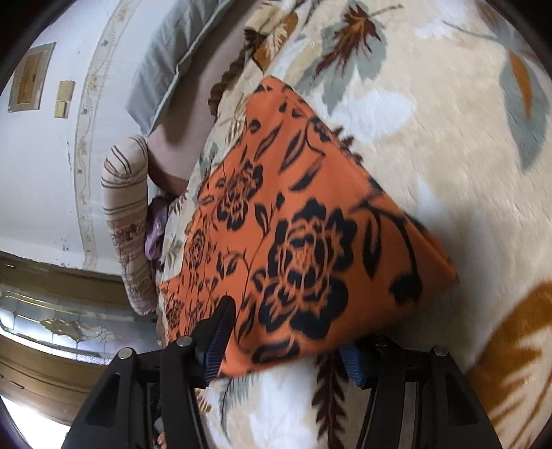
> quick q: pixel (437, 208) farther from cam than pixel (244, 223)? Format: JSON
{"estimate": false}
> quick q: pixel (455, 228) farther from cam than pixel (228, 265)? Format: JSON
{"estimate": false}
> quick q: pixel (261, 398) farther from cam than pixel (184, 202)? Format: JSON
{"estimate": false}
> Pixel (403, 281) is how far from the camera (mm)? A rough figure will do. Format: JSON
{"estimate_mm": 65}
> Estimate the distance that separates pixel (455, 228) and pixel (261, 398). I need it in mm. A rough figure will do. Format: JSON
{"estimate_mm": 194}
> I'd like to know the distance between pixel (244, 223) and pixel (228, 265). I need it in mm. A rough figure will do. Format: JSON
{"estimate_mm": 41}
